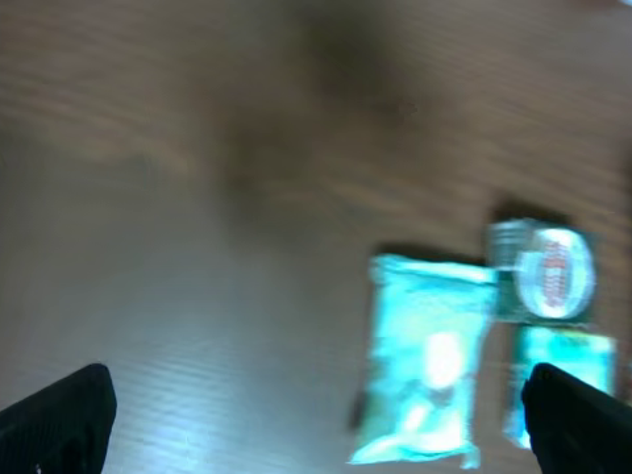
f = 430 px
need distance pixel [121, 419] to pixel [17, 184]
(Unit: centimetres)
Around 15.1 cm.
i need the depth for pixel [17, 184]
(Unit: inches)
Roughly 9.8 in.
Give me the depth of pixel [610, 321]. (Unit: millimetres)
Depth: 297 mm.
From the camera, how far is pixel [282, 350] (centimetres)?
Around 26.5 cm.
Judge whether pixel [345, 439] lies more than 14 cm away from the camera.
yes
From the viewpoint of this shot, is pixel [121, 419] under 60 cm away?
yes
